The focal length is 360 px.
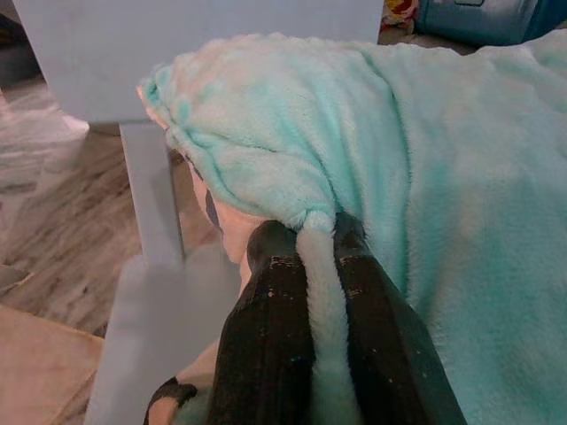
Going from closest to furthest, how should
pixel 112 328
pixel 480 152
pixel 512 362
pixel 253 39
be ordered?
1. pixel 512 362
2. pixel 480 152
3. pixel 253 39
4. pixel 112 328

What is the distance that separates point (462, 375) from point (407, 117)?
7.8 centimetres

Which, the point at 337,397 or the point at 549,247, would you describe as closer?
the point at 337,397

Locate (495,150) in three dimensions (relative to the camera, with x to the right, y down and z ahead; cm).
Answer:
(6.4, -1.9, 10.8)

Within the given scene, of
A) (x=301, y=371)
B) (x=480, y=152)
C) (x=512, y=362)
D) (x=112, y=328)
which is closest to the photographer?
(x=301, y=371)

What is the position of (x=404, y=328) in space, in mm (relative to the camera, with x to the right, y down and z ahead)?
(20, 20, 60)

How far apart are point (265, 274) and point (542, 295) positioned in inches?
2.58

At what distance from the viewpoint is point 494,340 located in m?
0.080

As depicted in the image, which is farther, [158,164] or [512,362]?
[158,164]

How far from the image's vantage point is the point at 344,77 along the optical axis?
4.79 inches

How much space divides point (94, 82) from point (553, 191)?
393 millimetres

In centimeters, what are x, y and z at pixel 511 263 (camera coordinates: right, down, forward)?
(5.5, 1.2, 8.7)

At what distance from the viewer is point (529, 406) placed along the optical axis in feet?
0.248

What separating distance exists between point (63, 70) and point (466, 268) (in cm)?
40.2

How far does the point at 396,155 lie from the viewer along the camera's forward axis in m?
0.111

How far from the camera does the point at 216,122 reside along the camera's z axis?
11.4 centimetres

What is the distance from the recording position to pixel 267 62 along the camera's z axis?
12.3 centimetres

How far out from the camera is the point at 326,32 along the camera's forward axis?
0.385m

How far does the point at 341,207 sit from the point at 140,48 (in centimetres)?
34.3

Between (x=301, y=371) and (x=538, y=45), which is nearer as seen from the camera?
(x=301, y=371)

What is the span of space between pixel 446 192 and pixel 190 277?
1.204 feet

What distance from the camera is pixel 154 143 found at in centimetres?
39.8

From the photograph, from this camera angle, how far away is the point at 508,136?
0.368ft
